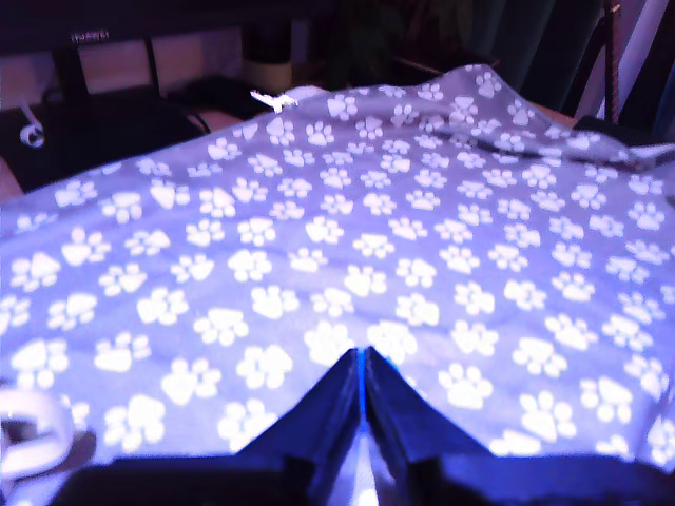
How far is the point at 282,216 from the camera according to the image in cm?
41.7

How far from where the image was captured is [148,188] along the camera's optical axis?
40.1 centimetres

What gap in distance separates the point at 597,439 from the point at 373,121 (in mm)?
395

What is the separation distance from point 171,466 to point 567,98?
1.365m

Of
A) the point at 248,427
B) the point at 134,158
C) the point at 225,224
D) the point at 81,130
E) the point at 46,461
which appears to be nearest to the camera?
the point at 46,461

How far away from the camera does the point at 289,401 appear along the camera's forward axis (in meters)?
0.279

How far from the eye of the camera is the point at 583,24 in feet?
3.449

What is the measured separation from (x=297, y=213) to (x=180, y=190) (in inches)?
4.01

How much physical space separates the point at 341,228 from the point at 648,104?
1.817m

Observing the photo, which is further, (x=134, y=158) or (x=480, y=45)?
(x=480, y=45)

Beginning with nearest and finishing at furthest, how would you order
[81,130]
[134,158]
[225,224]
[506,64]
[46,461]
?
[46,461] < [225,224] < [134,158] < [81,130] < [506,64]

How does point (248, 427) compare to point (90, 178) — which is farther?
point (90, 178)

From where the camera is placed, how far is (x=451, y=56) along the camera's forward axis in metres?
0.659

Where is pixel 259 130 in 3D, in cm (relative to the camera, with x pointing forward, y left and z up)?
(50.9, 8.6, 13.6)

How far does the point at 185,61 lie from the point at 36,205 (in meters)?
0.317

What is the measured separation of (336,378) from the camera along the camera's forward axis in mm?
107

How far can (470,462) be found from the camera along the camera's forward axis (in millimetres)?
54

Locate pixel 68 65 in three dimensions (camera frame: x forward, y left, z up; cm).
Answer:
(48.9, 27.9, 19.6)

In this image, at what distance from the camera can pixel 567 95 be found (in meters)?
1.197

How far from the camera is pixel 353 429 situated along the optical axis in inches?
4.06

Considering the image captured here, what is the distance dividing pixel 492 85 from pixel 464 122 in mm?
66

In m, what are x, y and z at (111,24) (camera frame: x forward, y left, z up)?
(0.415, 0.199, 0.202)
